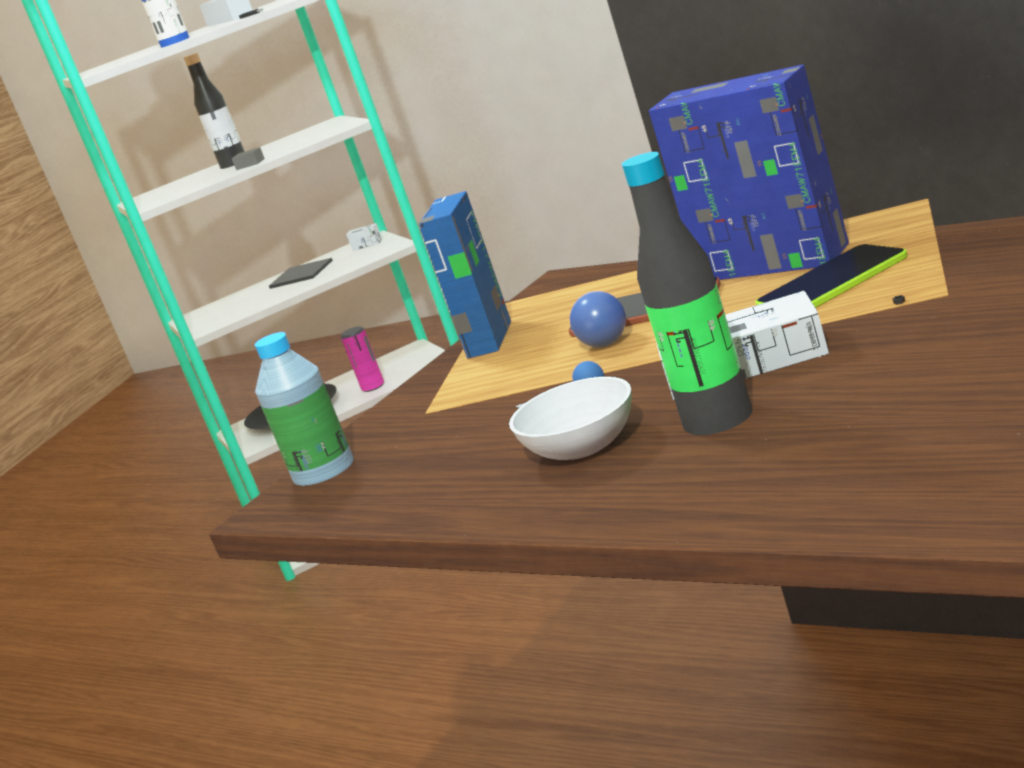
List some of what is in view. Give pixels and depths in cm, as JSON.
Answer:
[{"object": "bowl", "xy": [571, 414], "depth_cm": 127.7}]

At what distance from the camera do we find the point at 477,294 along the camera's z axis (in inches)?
60.03

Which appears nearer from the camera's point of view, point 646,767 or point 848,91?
point 848,91

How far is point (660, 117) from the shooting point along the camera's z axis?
147.2 centimetres

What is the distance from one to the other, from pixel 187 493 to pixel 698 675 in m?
1.867

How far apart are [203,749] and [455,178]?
215.8 centimetres

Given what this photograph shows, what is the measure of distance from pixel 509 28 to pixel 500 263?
2.308 ft

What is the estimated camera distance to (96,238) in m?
4.769

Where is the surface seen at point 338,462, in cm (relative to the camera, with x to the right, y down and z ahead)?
(-16.5, 7.5, 136.8)

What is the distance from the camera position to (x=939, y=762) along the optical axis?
6.087 feet

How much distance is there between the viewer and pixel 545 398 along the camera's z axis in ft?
4.186

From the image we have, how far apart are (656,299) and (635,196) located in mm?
84

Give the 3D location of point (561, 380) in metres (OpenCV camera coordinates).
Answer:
(0.048, -0.003, 1.405)

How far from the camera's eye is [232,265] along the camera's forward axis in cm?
462.8

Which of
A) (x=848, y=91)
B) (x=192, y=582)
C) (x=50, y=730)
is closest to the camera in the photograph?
(x=848, y=91)

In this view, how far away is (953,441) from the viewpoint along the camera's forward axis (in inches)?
40.81

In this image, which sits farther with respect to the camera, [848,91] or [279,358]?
[848,91]

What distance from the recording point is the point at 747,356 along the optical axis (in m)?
1.256
